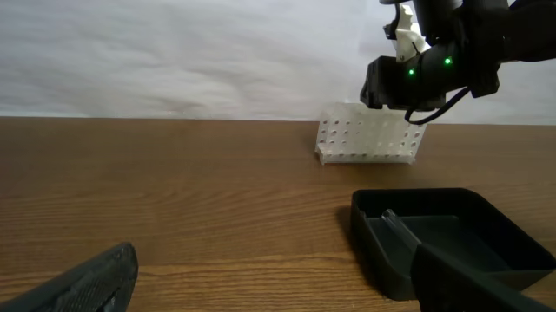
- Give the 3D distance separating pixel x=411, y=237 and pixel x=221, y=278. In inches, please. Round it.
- Approx. 9 in.
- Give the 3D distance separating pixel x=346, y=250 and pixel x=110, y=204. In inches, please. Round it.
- Approx. 12 in.
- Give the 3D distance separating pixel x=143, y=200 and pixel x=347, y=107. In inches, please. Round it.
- Approx. 14 in.
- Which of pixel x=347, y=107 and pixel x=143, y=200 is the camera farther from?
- Pixel x=347, y=107.
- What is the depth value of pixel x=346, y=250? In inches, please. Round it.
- Approx. 13 in.
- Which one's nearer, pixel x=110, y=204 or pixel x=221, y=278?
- Pixel x=221, y=278.
